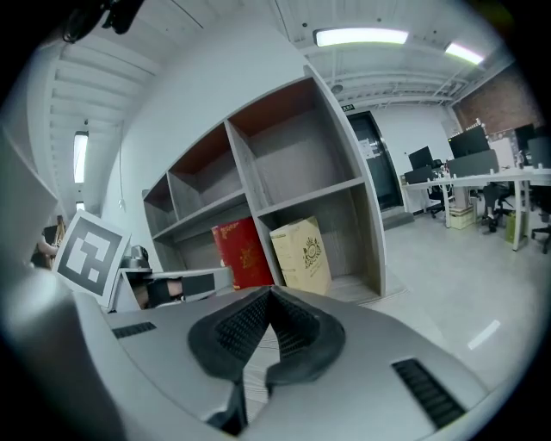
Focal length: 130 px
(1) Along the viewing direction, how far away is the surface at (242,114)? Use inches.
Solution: 11.0 inches
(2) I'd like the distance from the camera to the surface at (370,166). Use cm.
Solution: 228.5 centimetres
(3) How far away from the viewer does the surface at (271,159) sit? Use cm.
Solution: 39.4 centimetres
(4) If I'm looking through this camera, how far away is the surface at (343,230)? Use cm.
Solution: 36.3 centimetres
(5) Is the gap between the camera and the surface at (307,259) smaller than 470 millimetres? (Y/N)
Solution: Y
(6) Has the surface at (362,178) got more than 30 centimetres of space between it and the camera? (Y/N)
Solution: N
